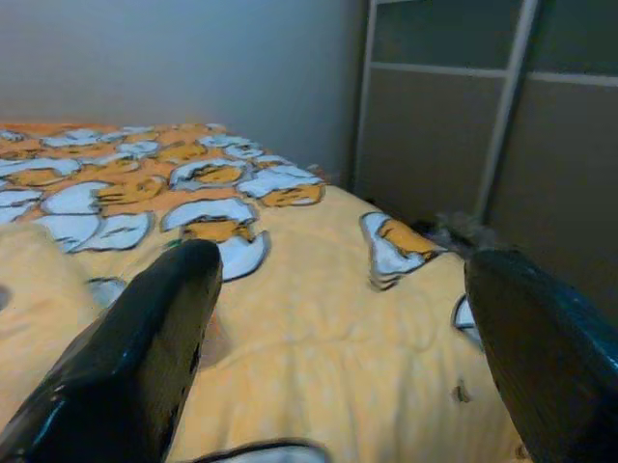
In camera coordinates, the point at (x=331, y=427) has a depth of 12.5 inches.
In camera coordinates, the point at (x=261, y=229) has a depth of 23.6 inches.
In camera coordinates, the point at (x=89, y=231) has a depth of 22.5 inches.
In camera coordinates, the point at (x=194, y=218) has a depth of 24.4 inches.
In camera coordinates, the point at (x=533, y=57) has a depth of 38.6 inches.
